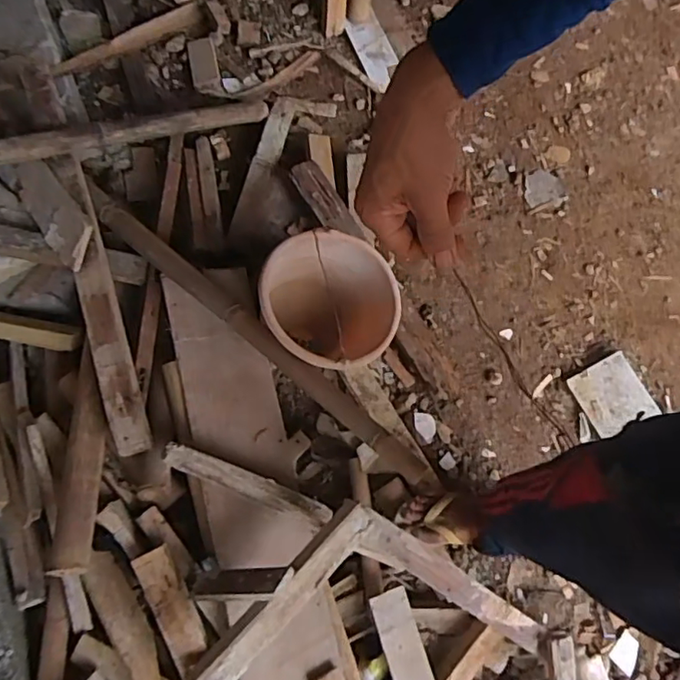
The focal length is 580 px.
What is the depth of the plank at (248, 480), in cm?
98.3
